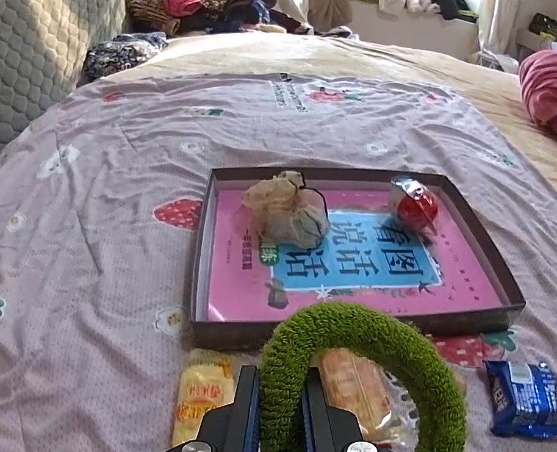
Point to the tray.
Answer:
[484,253]

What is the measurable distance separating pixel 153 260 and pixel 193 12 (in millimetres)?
1593

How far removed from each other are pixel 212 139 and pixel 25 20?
70.0cm

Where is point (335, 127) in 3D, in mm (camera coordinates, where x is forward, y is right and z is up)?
(608, 94, 165)

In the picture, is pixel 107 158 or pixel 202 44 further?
pixel 202 44

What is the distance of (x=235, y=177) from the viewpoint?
45.5 cm

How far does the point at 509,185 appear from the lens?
0.518 m

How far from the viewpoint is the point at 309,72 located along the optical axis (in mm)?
977

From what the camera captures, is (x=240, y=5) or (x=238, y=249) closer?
(x=238, y=249)

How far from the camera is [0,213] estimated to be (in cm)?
40.9

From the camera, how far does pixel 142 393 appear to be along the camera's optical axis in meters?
0.245

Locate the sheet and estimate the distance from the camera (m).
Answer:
[46,351], 0.261 m

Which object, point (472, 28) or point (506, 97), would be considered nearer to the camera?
point (506, 97)

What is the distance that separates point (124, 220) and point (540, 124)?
100.6 cm

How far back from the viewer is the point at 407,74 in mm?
1057

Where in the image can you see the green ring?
[362, 387]

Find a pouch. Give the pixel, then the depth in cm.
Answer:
(290, 216), 37.9 cm

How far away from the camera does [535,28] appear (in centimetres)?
229.5

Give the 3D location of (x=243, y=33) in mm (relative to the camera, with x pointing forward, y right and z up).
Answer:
(1490, -150, 848)

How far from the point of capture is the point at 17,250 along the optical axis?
35.9 centimetres

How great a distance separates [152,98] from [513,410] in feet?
2.532
